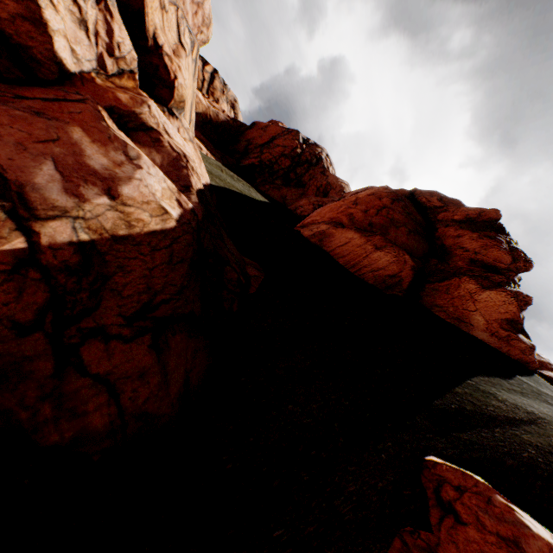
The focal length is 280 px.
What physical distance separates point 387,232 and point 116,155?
13893 mm

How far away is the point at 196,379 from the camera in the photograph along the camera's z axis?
6.57 meters

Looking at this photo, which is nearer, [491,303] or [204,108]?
[491,303]

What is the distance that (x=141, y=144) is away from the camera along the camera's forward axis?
808 cm

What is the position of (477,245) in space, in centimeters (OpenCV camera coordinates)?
(1061, -162, 1460)

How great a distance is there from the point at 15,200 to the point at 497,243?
1854 cm

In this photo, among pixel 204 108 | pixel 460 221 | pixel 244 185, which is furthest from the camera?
pixel 204 108

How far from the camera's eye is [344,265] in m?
15.2

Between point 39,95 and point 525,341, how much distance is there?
18.0 meters

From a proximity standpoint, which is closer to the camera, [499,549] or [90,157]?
[499,549]

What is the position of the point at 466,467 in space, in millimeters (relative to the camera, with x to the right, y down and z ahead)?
(3767, 3784, 5492)

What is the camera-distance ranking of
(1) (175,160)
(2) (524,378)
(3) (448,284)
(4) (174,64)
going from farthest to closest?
(3) (448,284), (4) (174,64), (2) (524,378), (1) (175,160)

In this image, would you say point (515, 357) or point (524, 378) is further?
point (515, 357)

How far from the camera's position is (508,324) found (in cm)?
1170

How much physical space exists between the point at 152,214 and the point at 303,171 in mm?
29585

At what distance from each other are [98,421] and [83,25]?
10.8 metres

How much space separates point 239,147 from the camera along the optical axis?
33.2m

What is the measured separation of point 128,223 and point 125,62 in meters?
7.51

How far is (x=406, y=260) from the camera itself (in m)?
14.5

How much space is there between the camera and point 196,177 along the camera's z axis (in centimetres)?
905

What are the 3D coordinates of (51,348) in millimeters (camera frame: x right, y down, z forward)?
(-3679, 1179, 4520)

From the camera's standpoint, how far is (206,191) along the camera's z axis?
11211 mm

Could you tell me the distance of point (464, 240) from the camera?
14984 mm
